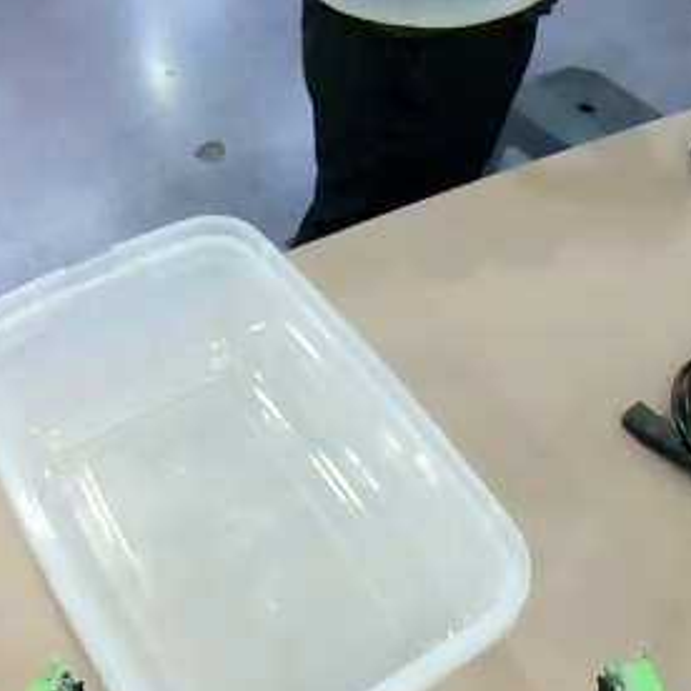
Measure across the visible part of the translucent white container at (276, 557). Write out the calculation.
True size: about 21.3 cm
Edges: (57, 594), (390, 376)
Size in the image = sqrt((390 - 57)^2 + (594 - 376)^2) = 398 px
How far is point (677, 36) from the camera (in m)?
2.506
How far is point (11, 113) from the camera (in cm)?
227.5
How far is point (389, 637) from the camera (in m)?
0.534
